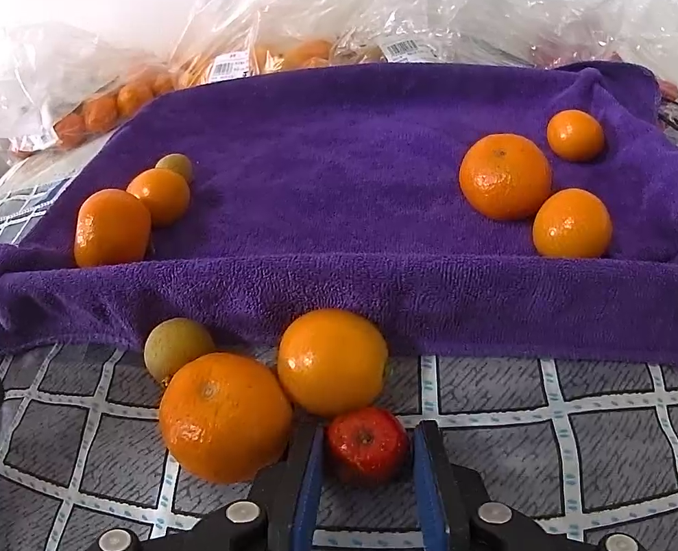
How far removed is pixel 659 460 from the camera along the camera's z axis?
0.314 ft

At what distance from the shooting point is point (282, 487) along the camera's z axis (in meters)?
0.083

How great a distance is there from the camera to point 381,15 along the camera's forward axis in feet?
0.953

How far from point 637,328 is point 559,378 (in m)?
0.034

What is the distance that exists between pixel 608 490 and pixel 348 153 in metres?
0.210

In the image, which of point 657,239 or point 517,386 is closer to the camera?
point 517,386

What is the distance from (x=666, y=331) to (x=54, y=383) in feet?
0.801

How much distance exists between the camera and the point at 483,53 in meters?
0.285

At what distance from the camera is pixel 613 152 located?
0.202 metres

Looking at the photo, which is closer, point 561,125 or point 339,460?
point 339,460

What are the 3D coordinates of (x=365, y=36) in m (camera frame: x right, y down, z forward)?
(0.017, -0.191, 0.298)

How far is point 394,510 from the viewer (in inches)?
4.11

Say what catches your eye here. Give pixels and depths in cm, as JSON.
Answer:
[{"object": "small yellow-green fruit", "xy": [177, 347], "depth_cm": 13.1}, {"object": "small red round fruit", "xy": [366, 445], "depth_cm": 10.5}, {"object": "purple towel", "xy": [347, 181], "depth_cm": 21.5}, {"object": "big orange", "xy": [224, 416], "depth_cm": 10.6}]

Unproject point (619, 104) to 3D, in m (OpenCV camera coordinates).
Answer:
(0.171, -0.113, 0.206)

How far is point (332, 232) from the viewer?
0.623 ft

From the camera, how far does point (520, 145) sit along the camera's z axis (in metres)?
0.167

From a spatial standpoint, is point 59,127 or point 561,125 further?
point 59,127

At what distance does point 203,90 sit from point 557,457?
0.317 metres
